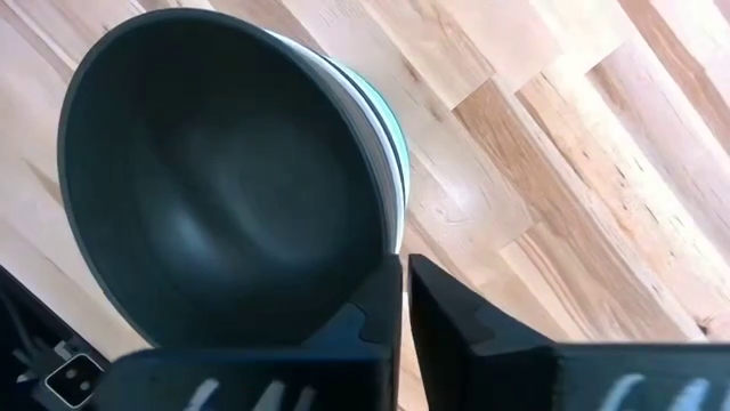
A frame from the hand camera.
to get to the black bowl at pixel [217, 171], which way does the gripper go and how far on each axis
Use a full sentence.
Seen from the gripper's frame, the fingertips reach the black bowl at pixel [217, 171] by moving 3.5 inches to the left, 0.2 inches up and 3.5 inches forward.
